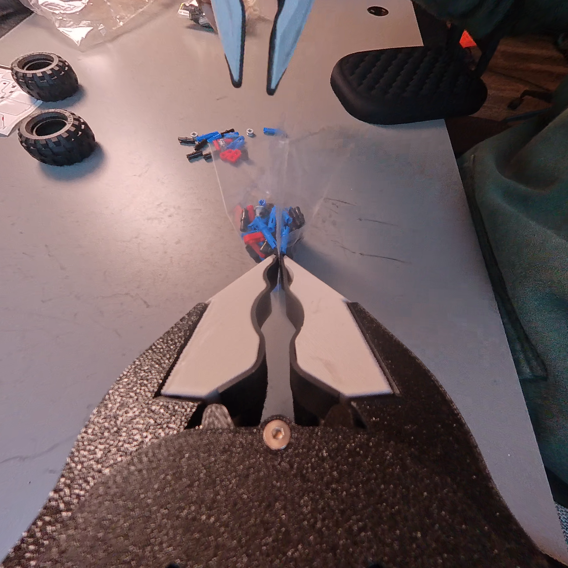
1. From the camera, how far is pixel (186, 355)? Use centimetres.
7.5
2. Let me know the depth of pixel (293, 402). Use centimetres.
15.1
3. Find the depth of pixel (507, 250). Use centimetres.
17.8
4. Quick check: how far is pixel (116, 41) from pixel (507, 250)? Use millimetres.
526
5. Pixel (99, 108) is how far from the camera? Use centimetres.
26.6
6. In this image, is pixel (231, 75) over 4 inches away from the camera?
yep
